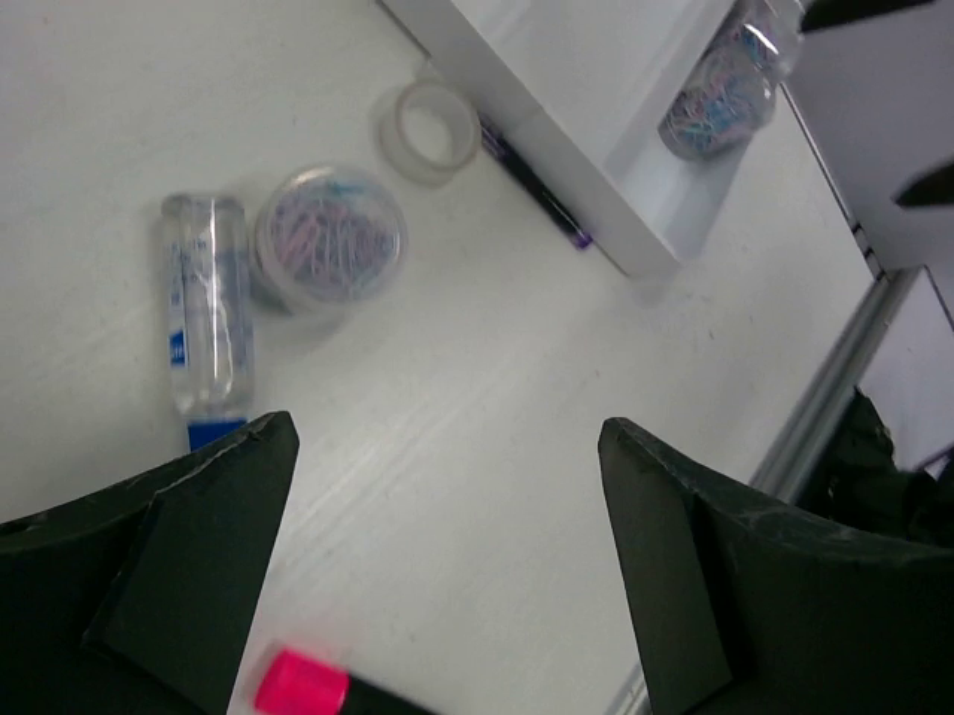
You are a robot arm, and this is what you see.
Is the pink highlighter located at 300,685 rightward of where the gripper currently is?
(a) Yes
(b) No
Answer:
b
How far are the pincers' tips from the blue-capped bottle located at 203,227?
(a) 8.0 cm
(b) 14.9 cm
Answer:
b
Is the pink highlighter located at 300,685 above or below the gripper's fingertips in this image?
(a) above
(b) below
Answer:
b
